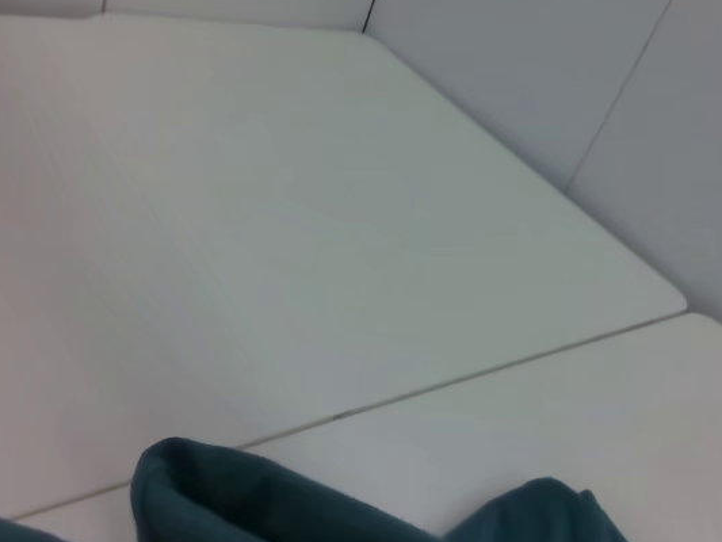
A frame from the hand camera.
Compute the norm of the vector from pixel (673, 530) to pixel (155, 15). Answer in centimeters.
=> Straight line: 75 centimeters.
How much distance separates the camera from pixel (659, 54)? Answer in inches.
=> I'd estimate 34 inches.
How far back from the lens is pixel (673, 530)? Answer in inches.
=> Its depth is about 23 inches.
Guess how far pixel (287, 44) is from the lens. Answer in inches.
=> 41 inches from the camera.
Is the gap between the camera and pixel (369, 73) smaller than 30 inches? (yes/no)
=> No.
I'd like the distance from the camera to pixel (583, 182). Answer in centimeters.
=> It's 94 centimeters away.
